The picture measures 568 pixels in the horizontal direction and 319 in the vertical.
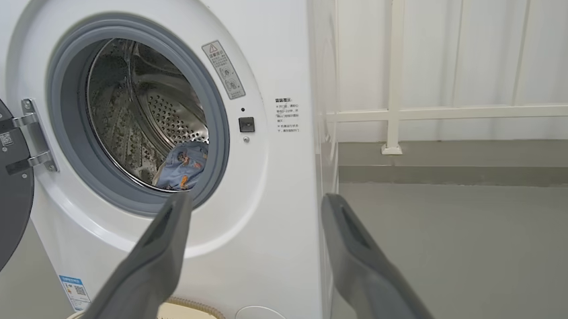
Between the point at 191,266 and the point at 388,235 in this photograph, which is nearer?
the point at 191,266

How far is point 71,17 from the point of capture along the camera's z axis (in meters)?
0.429

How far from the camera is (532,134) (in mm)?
1240

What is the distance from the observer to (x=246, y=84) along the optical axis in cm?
42.4

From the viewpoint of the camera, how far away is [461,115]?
3.773 feet

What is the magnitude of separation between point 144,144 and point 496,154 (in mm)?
1138

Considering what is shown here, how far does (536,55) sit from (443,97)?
0.935 feet

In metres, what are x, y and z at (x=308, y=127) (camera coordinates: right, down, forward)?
(0.031, -0.040, 0.415)

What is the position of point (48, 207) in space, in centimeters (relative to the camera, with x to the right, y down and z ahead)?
(-44.3, 9.2, 57.2)

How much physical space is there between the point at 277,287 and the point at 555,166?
101.7 cm

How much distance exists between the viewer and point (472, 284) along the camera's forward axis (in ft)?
2.390

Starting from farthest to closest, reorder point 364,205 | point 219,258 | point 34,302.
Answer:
point 364,205
point 34,302
point 219,258

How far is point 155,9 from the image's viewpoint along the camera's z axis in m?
0.405

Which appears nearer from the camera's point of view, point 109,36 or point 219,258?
point 109,36

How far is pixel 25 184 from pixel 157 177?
0.782 ft

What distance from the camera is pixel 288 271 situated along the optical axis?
0.506m

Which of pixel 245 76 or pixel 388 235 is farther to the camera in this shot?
pixel 388 235

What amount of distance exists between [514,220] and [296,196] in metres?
0.777

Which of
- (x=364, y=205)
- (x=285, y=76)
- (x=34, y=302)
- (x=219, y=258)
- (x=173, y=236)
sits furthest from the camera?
(x=364, y=205)

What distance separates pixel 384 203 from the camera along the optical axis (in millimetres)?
1074

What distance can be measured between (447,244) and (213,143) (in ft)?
2.245

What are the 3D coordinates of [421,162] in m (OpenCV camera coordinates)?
(0.472, 0.008, 1.183)

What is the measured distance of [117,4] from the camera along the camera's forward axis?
16.18 inches
